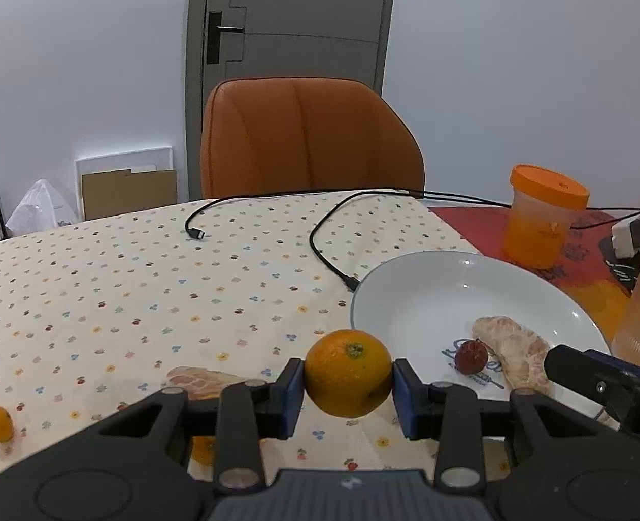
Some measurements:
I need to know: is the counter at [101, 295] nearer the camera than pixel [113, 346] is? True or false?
false

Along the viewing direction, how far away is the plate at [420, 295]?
about 31.1 cm

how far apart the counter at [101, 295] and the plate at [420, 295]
about 29.1 cm

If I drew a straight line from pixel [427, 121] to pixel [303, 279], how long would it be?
about 121.6 cm

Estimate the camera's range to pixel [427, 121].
about 134.8 cm

